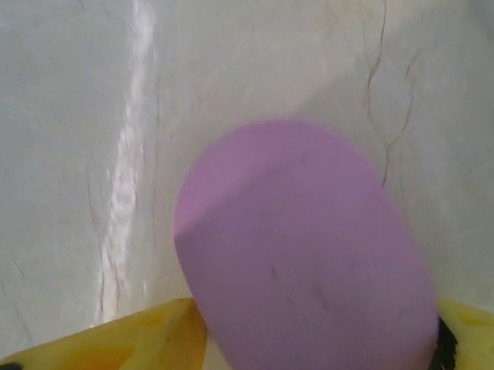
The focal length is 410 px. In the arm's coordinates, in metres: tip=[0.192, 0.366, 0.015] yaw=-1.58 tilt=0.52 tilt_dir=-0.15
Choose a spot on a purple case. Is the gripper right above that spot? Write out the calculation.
Purple case: at (305, 270)
Spot straight below the gripper: (312, 321)
Offset right in the picture ≈ -0.002 m
Offset up in the picture ≈ 0.015 m
Picture right, in the arm's axes = (cos(yaw), sin(yaw)) = (cos(-1.58), sin(-1.58)) = (-0.009, -1.000)
Picture up, in the arm's axes = (-sin(yaw), cos(yaw)) = (1.000, -0.009)
Move = offset right × picture right + offset up × picture up = -0.002 × (-0.009, -1.000) + 0.015 × (1.000, -0.009) = (0.015, 0.002) m
Goal = tip + move = (0.192, 0.366) + (0.015, 0.002) = (0.207, 0.368) m
Distance to move = √(0.015² + 0.002²) = 0.015 m
Lined up (within 0.02 m)? 0.015 < 0.02, so yes
